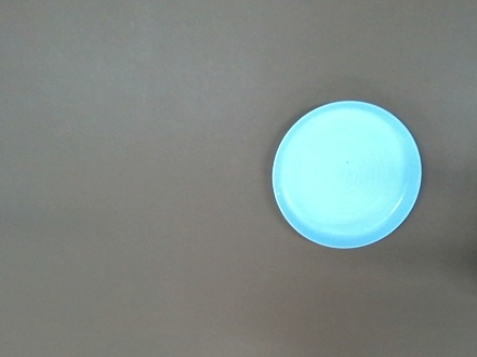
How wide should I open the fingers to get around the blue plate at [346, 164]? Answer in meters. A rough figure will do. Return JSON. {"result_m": 0.18}
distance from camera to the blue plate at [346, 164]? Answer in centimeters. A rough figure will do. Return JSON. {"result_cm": 54}
